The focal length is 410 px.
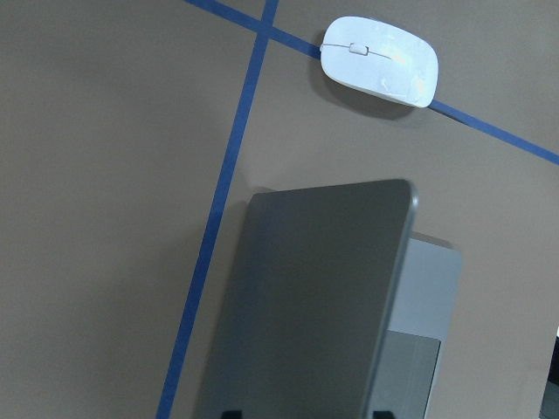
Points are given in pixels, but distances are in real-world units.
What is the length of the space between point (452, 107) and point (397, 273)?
0.297 metres

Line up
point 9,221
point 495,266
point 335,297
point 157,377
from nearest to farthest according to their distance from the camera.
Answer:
point 335,297, point 9,221, point 157,377, point 495,266

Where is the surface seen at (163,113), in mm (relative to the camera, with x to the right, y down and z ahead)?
(-84, -71, 296)

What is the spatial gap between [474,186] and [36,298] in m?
0.378

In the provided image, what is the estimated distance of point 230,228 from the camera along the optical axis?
0.312m

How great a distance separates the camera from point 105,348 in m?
0.284

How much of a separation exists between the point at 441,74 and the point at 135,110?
0.270 m

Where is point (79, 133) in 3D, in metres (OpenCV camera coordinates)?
(-0.137, -0.053, 0.277)

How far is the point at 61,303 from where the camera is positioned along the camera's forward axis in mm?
274

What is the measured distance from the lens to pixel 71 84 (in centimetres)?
27.5

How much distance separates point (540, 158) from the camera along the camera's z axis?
0.416 metres

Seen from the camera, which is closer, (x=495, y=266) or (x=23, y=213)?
(x=23, y=213)

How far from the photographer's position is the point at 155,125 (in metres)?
0.294

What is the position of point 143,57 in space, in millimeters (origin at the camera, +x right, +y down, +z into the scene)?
(-97, -111, 291)

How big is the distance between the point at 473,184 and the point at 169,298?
29.5cm

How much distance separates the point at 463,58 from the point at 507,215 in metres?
0.159

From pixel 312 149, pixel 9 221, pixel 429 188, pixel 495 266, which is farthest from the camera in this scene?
pixel 495 266

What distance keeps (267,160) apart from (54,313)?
18.6 cm

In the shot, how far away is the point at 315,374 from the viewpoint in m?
0.162

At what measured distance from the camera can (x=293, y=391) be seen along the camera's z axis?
0.176m

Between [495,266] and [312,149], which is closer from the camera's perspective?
[312,149]

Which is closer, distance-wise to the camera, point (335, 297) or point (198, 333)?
point (335, 297)

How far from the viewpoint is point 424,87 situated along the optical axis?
1.115 ft
